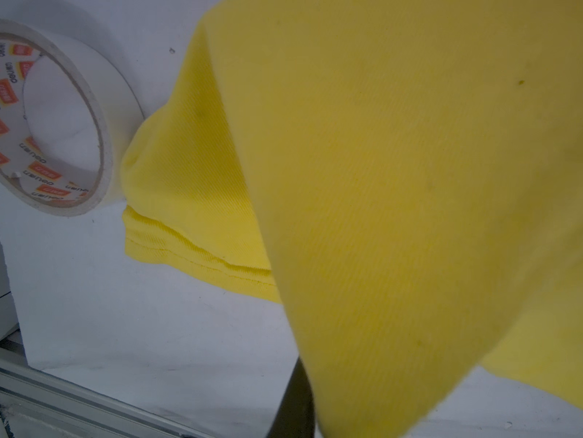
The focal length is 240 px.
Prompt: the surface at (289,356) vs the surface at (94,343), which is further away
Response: That would be the surface at (94,343).

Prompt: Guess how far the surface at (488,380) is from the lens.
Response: 0.162 m from the camera.

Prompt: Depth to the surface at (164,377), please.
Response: It's roughly 0.237 m from the lens.

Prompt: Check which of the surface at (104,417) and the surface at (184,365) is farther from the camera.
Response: It would be the surface at (104,417).

